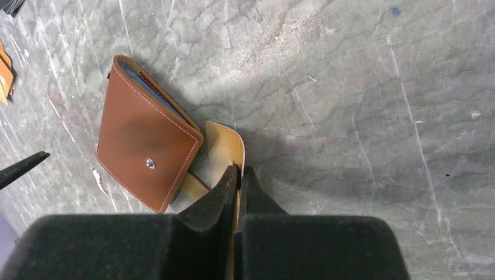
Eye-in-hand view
Compared with the jaws, is the brown leather card holder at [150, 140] on the left or the right? Left.
